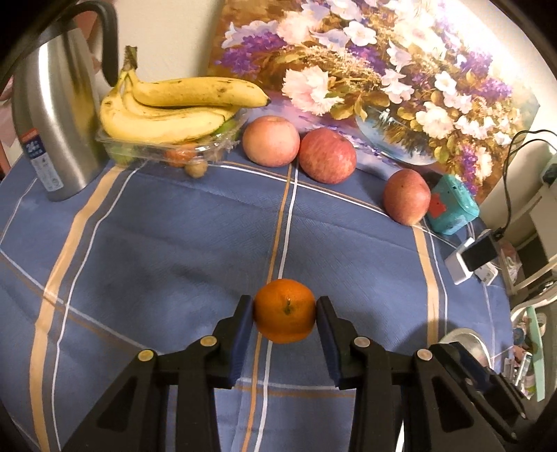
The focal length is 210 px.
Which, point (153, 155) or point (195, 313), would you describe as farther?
point (153, 155)

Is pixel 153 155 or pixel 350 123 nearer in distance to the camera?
pixel 153 155

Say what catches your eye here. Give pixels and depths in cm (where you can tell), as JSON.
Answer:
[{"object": "teal box", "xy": [452, 205], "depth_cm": 25.5}, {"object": "steel kettle", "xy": [56, 118]}, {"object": "steel bowl", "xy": [463, 335]}, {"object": "counter", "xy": [173, 243], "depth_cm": 18.1}, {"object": "flower painting", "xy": [366, 70], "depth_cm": 19.7}]

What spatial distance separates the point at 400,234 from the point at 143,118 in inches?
13.95

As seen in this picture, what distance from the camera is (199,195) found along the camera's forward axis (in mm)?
214

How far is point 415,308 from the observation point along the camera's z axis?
8.26 inches

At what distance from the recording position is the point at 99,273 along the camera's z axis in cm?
14.4

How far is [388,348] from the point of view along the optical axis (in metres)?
0.180

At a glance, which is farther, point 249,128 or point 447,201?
point 447,201

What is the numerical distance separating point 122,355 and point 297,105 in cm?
34.9

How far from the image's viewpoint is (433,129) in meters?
0.238

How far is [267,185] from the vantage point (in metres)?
0.243

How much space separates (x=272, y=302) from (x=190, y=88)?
0.230 meters

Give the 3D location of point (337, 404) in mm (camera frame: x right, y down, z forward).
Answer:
(49, 142, 145)

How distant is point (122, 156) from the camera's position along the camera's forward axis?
0.193 metres

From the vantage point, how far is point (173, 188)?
210 mm

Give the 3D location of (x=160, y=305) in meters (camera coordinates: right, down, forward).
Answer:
(-0.101, 0.051, 0.152)

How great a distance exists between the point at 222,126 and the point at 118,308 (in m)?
0.215
